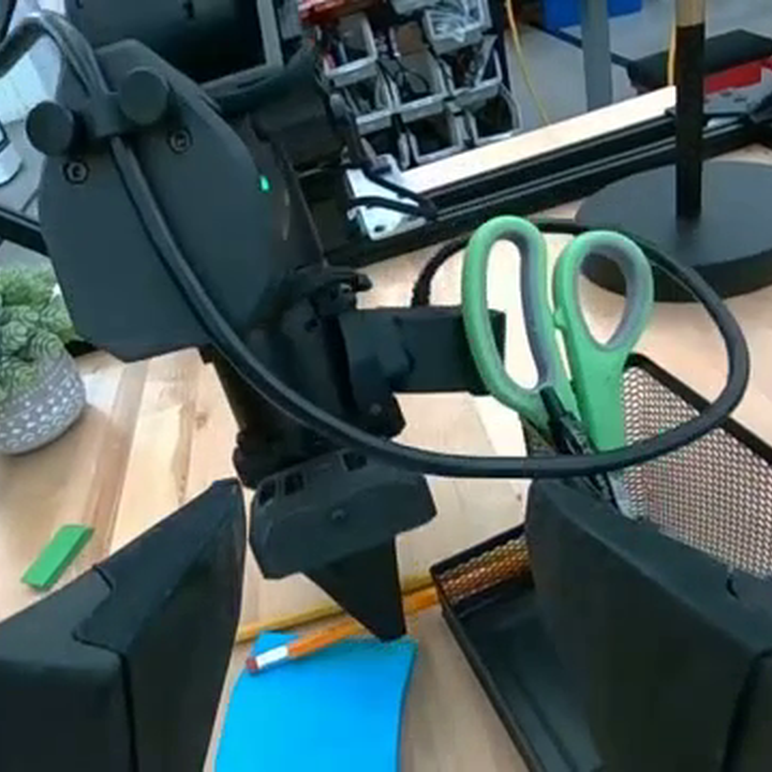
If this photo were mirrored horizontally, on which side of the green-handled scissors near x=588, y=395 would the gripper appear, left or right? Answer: Right
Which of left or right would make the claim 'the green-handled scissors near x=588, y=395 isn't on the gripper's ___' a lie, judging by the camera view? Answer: Right
